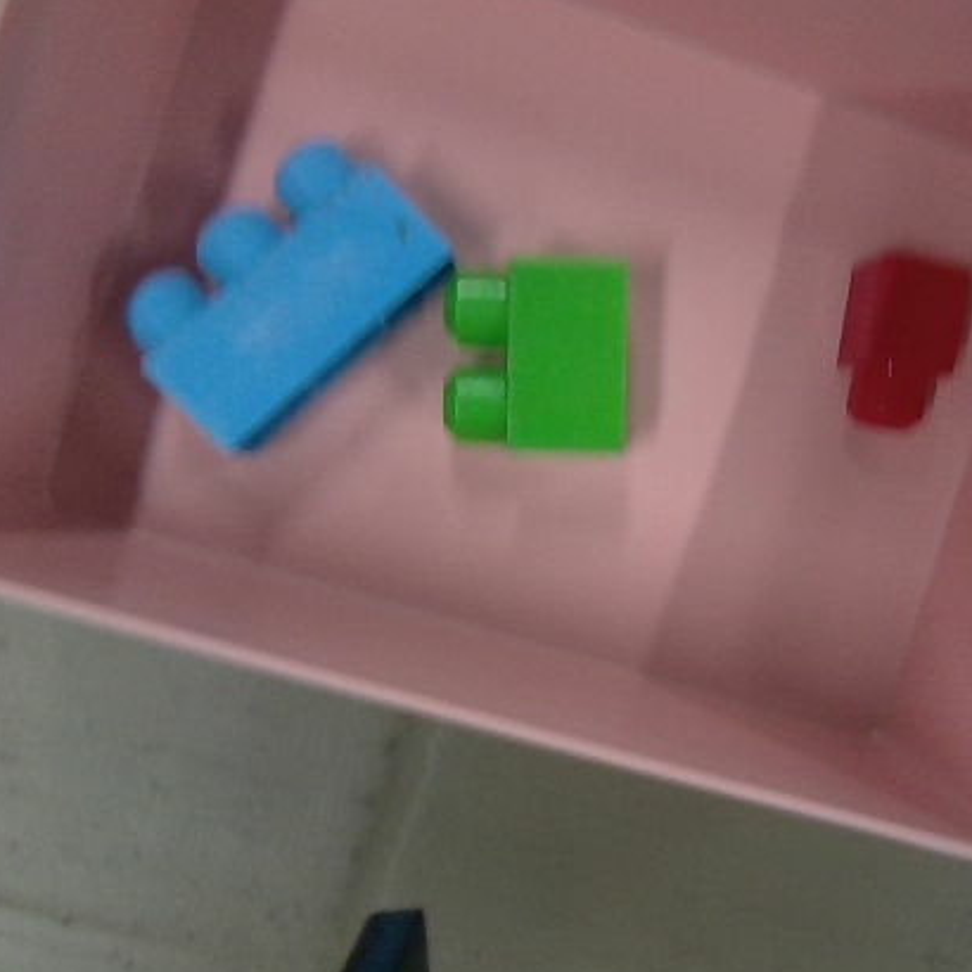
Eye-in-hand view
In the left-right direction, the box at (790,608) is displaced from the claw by 4 cm right.
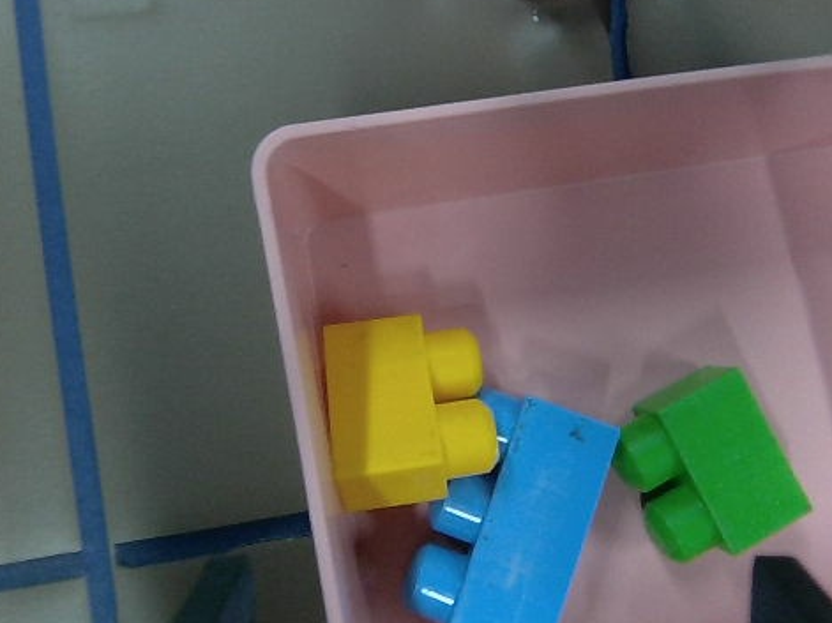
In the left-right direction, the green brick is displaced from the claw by 8 cm right.
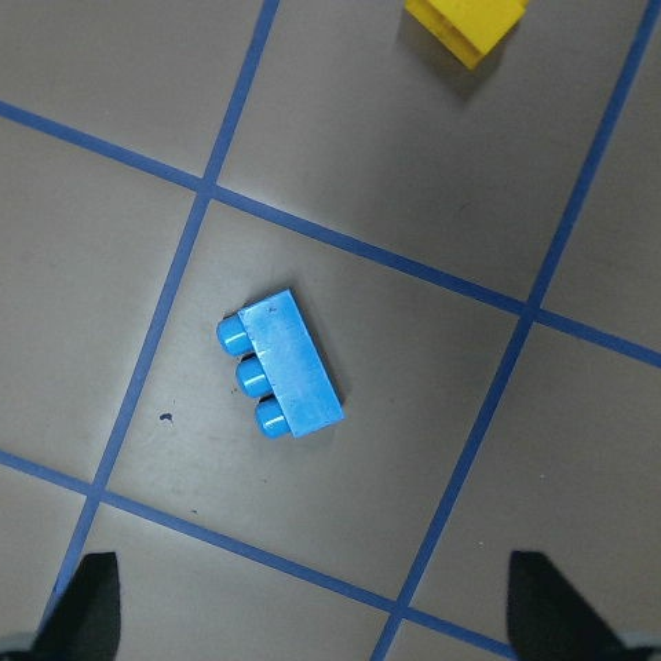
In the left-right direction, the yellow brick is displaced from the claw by 11 cm right.
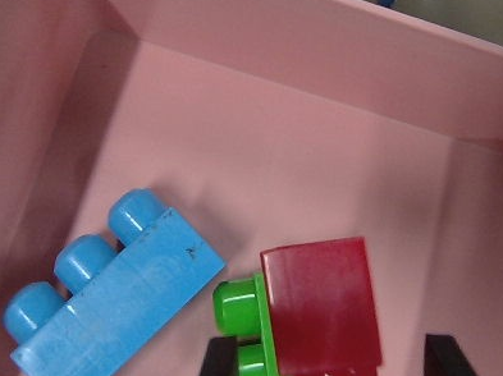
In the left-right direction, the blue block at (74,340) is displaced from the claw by 11 cm left.
